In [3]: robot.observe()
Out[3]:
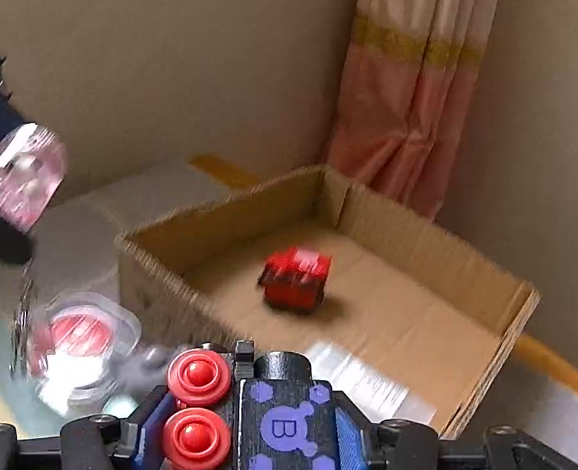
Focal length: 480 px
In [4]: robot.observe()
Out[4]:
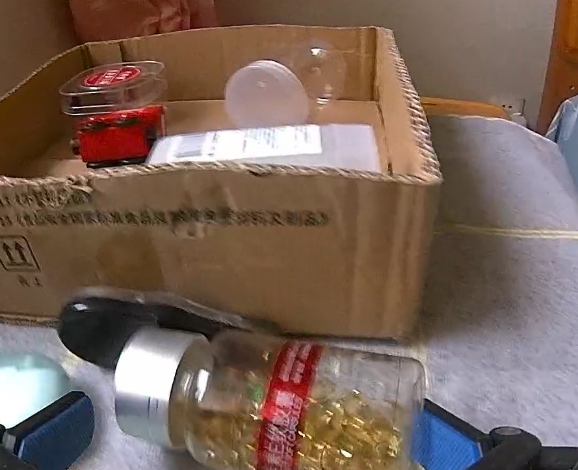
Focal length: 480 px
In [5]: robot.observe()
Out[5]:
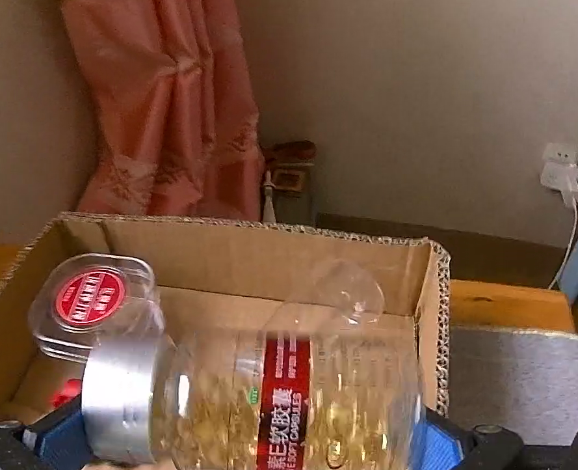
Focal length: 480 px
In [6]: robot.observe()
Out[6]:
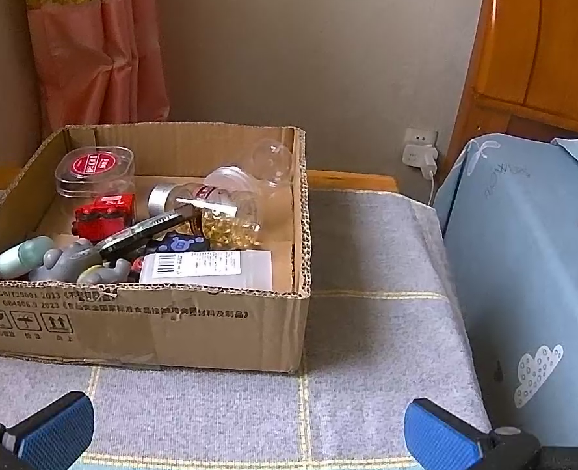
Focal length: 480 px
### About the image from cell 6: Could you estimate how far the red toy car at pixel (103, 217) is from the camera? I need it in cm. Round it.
Approximately 38 centimetres.

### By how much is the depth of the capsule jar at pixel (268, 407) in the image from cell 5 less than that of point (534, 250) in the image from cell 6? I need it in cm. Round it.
60 centimetres.

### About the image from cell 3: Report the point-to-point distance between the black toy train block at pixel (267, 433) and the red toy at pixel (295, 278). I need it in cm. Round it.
Approximately 27 centimetres.

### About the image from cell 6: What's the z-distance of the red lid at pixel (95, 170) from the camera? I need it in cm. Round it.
Approximately 43 centimetres.

